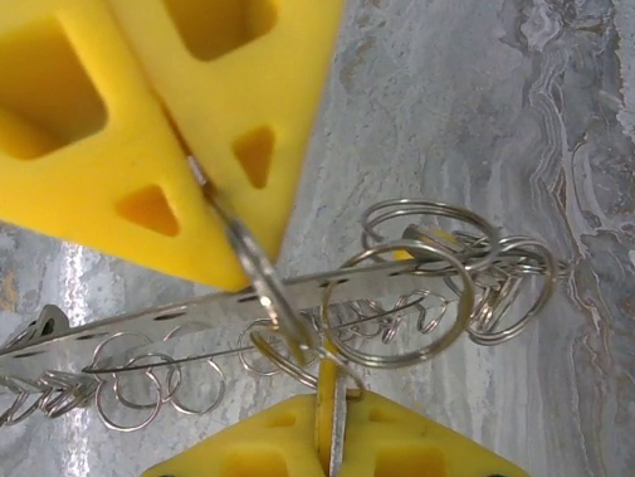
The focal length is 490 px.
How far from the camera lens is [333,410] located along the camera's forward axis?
2.96 inches

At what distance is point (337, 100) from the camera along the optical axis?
234 millimetres

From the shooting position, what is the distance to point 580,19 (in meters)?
0.26

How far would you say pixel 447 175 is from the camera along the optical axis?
8.93 inches

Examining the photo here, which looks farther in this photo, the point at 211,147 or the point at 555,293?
the point at 555,293

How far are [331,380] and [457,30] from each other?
229 mm

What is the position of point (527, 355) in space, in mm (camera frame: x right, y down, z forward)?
(89, 49, 205)

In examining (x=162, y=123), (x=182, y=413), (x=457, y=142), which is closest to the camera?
(x=162, y=123)

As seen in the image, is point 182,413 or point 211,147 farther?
point 182,413

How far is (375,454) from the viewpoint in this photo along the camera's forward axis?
0.07 m

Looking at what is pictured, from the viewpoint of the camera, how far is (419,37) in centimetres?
24.9

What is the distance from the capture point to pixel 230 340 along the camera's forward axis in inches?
7.76

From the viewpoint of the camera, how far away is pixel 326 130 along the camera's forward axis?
0.23 meters

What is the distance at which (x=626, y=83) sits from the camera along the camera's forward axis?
0.825 ft

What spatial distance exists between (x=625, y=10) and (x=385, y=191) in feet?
0.59

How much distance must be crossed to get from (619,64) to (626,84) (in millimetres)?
12

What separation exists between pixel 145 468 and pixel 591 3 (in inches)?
12.42

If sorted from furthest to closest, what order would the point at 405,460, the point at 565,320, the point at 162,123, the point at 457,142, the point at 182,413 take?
the point at 457,142 → the point at 565,320 → the point at 182,413 → the point at 405,460 → the point at 162,123

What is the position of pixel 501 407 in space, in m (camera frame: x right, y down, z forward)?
(0.075, 0.069, 0.198)

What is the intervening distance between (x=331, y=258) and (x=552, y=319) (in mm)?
100

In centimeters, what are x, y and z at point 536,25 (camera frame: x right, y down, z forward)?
(11.7, -11.3, 25.7)

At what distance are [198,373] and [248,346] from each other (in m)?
0.02

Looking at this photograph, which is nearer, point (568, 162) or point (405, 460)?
point (405, 460)
